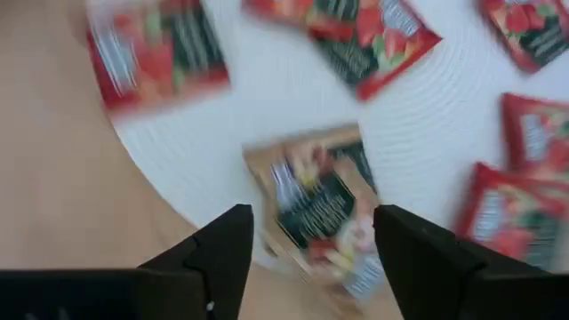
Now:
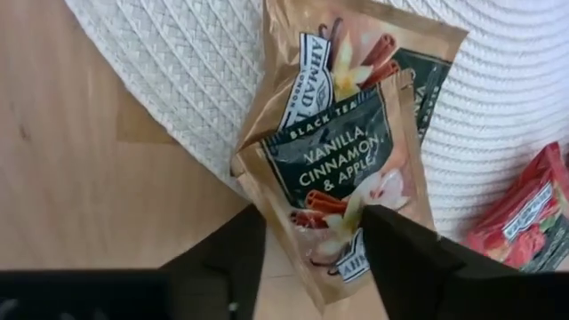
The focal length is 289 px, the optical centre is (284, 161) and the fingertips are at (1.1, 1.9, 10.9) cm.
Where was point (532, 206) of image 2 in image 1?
[488, 211]
